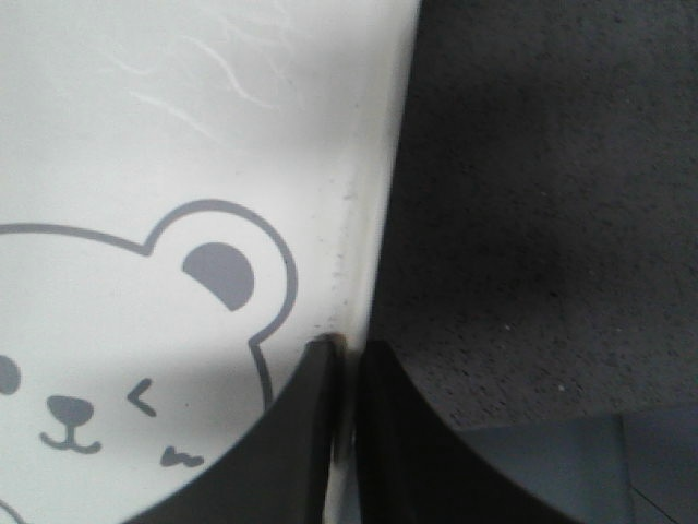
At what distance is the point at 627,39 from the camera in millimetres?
317

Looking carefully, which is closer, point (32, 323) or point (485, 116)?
point (32, 323)

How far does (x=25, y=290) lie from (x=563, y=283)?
256mm

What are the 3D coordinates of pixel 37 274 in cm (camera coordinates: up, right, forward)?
(-0.7, -7.1, 12.6)

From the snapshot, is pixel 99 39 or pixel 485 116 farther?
pixel 485 116

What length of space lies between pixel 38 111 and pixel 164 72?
0.028 m

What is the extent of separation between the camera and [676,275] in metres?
0.300

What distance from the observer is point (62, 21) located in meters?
0.113

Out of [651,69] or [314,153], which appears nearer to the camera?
[314,153]

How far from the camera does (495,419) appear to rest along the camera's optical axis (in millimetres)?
287

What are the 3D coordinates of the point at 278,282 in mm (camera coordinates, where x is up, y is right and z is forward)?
(-9, -16, 125)

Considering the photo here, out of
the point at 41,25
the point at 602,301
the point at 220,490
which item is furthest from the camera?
the point at 602,301

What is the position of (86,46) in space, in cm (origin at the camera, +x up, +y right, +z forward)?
(4.1, -5.5, 11.5)

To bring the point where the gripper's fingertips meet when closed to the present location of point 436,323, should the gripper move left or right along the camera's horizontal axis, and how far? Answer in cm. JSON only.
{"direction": "right", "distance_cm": 4.7}

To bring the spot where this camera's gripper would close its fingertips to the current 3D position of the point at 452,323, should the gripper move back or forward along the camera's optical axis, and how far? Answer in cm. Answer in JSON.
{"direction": "forward", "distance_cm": 17.2}

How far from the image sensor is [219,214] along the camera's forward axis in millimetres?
122

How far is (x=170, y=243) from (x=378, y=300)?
0.184 m

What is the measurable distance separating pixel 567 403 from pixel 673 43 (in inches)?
8.45

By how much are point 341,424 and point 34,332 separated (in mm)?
76

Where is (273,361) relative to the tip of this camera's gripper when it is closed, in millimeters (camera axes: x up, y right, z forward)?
(2, -18, 9)

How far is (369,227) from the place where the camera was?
125mm

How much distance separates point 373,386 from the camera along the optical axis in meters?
0.095

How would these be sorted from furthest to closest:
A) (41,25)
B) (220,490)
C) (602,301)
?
1. (602,301)
2. (41,25)
3. (220,490)

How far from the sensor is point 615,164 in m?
0.309

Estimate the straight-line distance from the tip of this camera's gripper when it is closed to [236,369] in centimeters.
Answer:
2.9

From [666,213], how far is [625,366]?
0.289 feet

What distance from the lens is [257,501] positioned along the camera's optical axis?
0.205 feet
